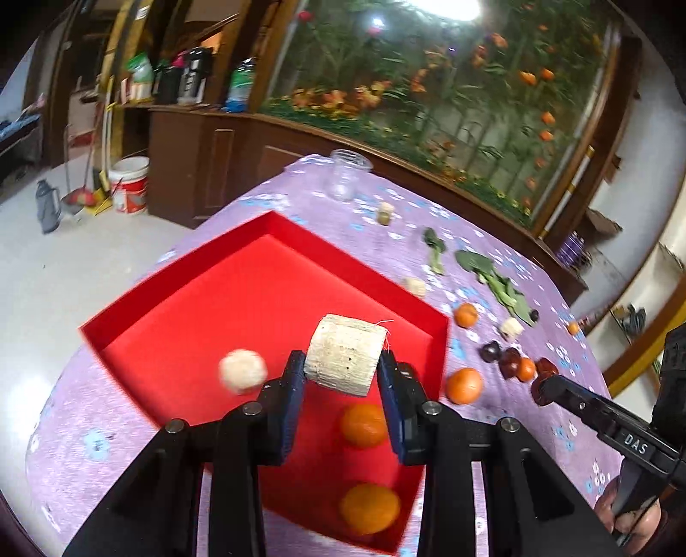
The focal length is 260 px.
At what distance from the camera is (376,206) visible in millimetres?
522

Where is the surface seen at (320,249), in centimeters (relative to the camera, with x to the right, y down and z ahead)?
(-2.3, -4.3, 28.3)

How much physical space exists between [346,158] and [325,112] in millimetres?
958

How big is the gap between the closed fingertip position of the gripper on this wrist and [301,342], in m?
0.090

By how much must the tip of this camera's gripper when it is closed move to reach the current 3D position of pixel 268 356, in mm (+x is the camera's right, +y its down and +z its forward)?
(-56, 17, 62)

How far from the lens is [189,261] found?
0.633ft

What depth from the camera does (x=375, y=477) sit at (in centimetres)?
15.0

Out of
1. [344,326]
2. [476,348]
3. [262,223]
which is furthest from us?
[476,348]

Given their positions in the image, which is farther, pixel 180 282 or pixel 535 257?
pixel 535 257

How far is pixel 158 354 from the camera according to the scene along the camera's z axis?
0.151m

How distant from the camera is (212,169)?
4.046 feet

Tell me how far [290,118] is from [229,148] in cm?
37.5

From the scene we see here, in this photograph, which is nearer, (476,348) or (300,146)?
(476,348)

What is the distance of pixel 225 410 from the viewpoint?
0.488 feet

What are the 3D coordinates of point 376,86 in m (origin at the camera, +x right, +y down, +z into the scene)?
(0.170, -1.000, 1.012)

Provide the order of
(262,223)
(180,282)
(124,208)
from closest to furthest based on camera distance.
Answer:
(180,282), (262,223), (124,208)

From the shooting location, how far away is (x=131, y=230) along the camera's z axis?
121.4 centimetres

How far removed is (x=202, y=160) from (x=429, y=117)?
1222 millimetres

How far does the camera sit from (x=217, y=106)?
106.7cm

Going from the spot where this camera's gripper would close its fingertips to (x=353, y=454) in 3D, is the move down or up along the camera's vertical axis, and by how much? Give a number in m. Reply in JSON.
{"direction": "down", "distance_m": 0.082}

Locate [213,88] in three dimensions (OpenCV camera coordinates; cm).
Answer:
(-72.1, -111.8, 102.2)

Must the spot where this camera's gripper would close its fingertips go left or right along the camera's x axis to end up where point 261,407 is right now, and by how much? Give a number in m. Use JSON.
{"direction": "left", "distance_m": 0.026}

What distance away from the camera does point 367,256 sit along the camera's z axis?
1.191 feet

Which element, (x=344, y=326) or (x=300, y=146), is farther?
(x=300, y=146)

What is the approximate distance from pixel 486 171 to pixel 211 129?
59.70 inches

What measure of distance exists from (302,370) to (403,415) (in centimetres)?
5.1

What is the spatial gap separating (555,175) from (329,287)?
170.5 centimetres
